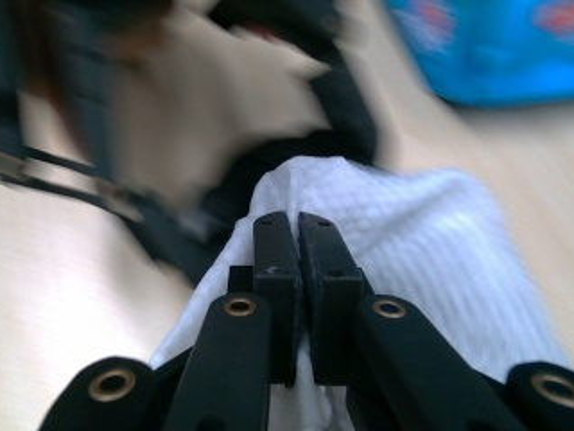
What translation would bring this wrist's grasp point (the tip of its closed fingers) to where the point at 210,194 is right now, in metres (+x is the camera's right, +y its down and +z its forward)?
(-0.023, -0.013, 0.008)

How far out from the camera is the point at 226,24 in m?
0.129

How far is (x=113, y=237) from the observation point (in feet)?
0.478

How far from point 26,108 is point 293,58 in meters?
0.145

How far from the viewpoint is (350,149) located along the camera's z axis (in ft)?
0.468

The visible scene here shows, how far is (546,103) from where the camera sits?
214 mm

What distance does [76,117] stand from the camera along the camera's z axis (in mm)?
92

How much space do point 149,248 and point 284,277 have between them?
0.177 ft

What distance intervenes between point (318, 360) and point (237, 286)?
2.2 cm

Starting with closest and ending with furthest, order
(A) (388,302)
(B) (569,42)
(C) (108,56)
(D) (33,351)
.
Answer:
(A) (388,302), (C) (108,56), (D) (33,351), (B) (569,42)

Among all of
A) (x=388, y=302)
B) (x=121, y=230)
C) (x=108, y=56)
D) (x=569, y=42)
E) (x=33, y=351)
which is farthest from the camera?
(x=569, y=42)

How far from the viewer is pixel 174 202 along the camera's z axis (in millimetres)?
156

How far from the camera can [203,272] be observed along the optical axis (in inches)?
3.68

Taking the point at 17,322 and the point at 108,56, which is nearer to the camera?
the point at 108,56

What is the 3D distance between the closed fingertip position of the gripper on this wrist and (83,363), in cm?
8.0

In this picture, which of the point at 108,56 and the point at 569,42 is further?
the point at 569,42

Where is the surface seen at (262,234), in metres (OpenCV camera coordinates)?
(-0.006, 0.004, 0.087)

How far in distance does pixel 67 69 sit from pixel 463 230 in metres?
0.105

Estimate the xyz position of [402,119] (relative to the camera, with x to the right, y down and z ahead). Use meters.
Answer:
(0.056, -0.047, 0.195)

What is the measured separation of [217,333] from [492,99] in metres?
0.169

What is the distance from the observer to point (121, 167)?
0.319ft

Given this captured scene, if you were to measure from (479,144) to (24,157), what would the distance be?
0.189 meters

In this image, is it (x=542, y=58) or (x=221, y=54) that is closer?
(x=542, y=58)

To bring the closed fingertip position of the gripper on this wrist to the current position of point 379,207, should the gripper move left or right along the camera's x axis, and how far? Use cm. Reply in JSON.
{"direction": "right", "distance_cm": 2.4}

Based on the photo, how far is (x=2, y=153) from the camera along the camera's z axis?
87mm

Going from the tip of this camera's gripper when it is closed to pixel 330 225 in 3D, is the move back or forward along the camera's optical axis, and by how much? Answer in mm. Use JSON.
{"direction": "back", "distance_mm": 22}

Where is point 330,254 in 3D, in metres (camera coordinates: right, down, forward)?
(0.009, 0.008, 0.079)
